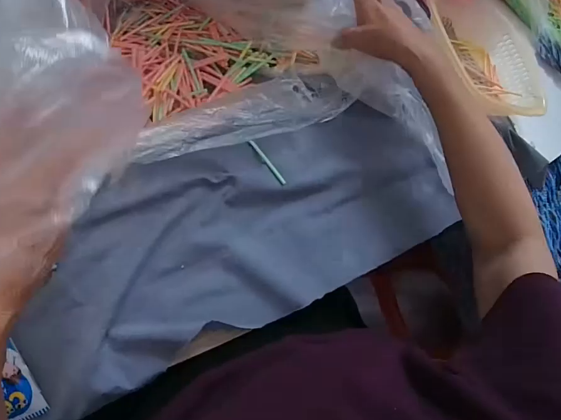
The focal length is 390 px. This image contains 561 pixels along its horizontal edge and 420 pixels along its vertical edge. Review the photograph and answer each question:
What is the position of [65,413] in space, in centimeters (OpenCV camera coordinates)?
(-20.6, 20.3, 30.0)

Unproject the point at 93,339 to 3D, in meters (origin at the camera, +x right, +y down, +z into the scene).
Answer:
(-0.174, 0.122, 0.318)

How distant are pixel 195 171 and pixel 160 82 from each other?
0.107m

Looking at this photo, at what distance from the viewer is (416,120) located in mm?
432

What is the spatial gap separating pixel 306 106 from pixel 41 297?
1.053 feet

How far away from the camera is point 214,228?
37.4 centimetres

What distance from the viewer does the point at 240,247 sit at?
37.5 centimetres

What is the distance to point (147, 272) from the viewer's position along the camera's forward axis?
347 mm

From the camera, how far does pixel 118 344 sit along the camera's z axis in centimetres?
32.5

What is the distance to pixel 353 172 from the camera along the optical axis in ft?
1.384

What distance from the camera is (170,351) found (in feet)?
1.106

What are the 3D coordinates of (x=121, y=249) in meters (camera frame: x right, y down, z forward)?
(-0.152, 0.036, 0.347)

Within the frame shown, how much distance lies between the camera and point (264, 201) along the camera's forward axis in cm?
39.2

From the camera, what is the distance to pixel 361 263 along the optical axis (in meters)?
0.407
